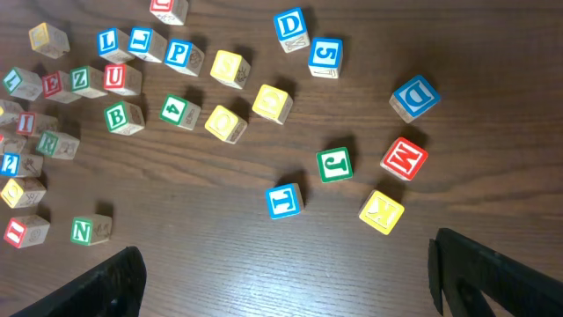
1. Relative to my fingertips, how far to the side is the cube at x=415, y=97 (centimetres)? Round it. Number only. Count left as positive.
-12
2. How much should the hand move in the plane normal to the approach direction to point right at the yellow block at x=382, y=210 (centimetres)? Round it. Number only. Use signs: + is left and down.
-9, 8
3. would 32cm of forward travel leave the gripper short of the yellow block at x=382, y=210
No.
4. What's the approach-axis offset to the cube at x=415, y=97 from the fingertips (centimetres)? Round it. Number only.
19
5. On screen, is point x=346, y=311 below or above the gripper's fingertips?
Below.
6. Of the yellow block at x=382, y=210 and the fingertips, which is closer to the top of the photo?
The yellow block at x=382, y=210.
